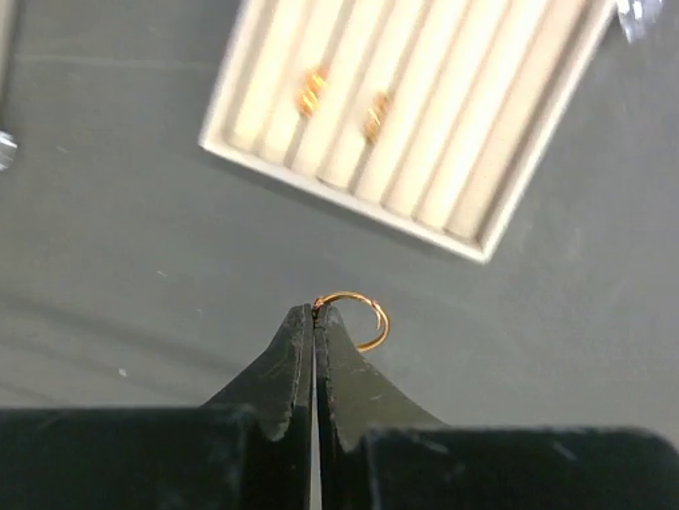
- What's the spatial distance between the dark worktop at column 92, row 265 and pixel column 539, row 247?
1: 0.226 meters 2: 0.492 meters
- 1: 0.226 meters
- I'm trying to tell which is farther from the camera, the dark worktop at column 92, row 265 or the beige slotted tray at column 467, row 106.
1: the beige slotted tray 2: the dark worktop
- 2: the dark worktop
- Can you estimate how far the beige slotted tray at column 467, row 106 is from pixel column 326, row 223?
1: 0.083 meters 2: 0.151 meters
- 1: 0.083 meters
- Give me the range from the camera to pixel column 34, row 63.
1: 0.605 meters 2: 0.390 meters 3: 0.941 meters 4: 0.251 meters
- 4: 0.251 meters
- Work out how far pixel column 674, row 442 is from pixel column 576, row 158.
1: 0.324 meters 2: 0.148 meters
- 2: 0.148 meters
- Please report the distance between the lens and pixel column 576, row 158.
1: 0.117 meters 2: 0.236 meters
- 2: 0.236 meters
